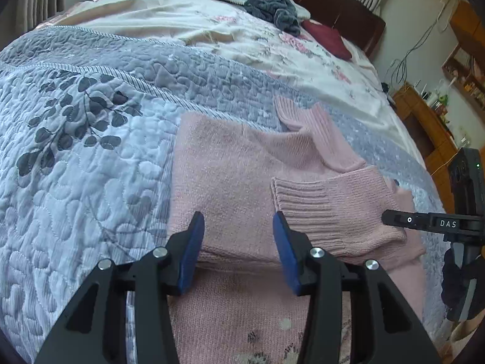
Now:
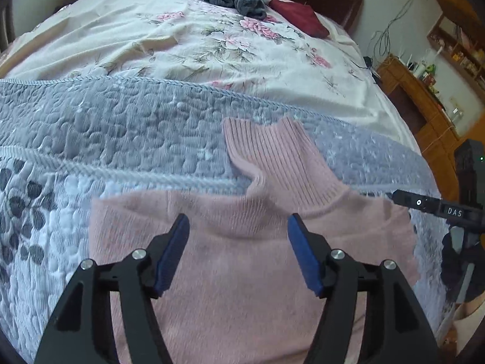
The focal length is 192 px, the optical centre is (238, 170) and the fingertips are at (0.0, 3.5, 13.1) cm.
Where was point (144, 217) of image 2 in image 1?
[230, 128]
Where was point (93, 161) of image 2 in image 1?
[179, 94]
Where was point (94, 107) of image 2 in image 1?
[182, 61]
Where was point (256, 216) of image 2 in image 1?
[303, 152]
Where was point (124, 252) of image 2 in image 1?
[213, 145]
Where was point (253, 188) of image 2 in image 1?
[303, 130]
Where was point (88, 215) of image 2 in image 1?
[174, 125]
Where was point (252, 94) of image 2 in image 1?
[293, 86]
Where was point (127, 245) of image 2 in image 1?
[215, 142]
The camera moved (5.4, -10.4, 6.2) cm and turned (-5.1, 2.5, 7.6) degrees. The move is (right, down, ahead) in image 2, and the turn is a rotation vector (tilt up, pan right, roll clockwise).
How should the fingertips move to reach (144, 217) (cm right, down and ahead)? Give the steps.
Same point in image 1: (230, 128)
Lens distortion: large, but it mostly cancels out here
Without the rotation = (230, 128) rotated by (5.1, -2.5, -7.6) degrees = (215, 112)
Parallax in y = 112 - 217 = -105 px
Pixels from centre = 112 - 170 = -58 px
Depth = (focal length * move down - pixels from centre * move ahead) / parallax = (192 * (-10.4) - (-58) * 6.2) / (-105) = (-1996.8 - (-359.6)) / (-105) = -1637.2 / (-105) = 15.6 cm
Right of the camera ~ -8.5 cm
Down from the camera ~ 4.2 cm
From the fingertips = (right, down, depth) - fingertips = (-8.5, 4.2, 15.6) - (0.0, 3.5, 13.1) = (-8.5, 0.7, 2.5) cm
Would closing now pinch that exact spot? no
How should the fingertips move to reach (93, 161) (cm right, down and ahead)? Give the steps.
Same point in image 1: (179, 94)
Lens distortion: too large to triangulate
Estimated depth ~ 16.7 cm
Right of the camera ~ -16.1 cm
Down from the camera ~ -1.1 cm
From the fingertips = (right, down, depth) - fingertips = (-16.1, -1.1, 16.7) - (0.0, 3.5, 13.1) = (-16.1, -4.6, 3.6) cm
Would closing now pinch that exact spot? no
